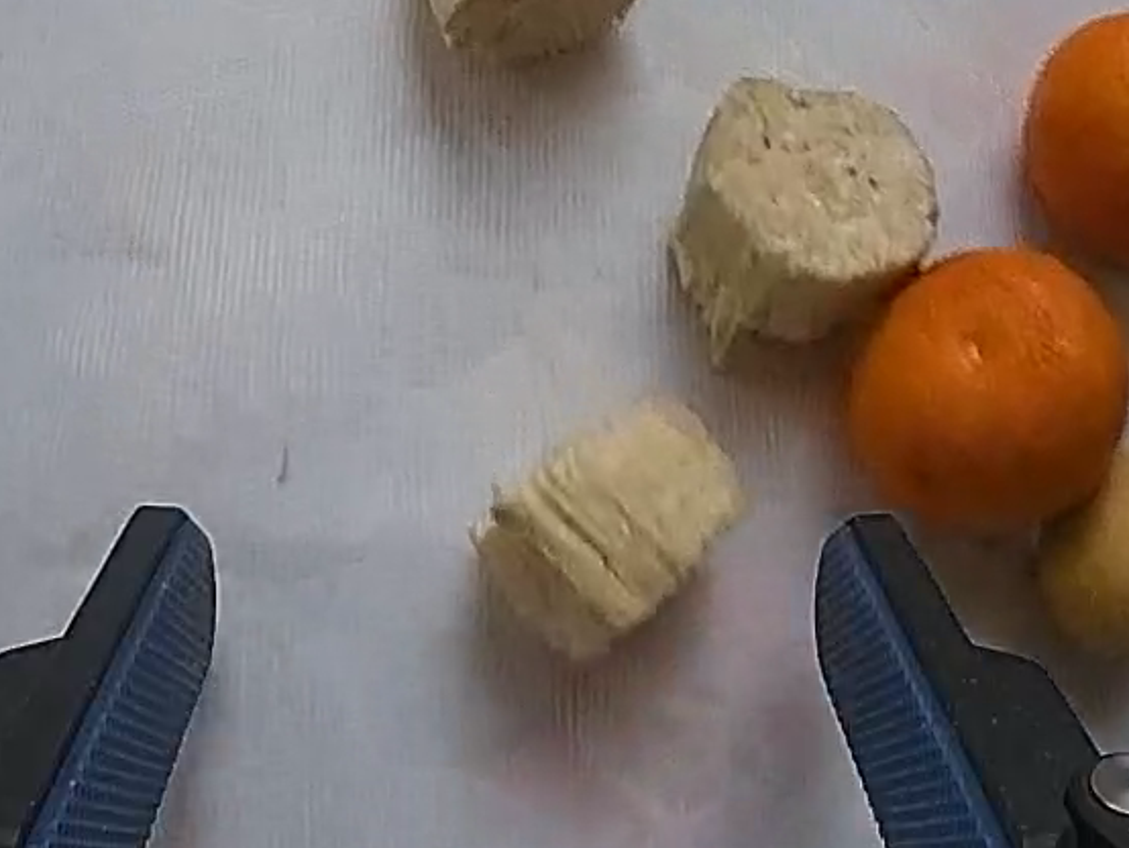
Q1. Would the smaller chunk at <622, 506> be narrow enough to fit between fingers spread 0.03 m apart? (Y/N)
A1. Y

Q2. Direction check: does moving the smaller chunk at <622, 506> to the round chunk at <803, 221> mean going left or right in the image?
A2. right

Q3. To bring the round chunk at <803, 221> over to the smaller chunk at <622, 506>, does the robot need to move it down or up in the image?
A3. down

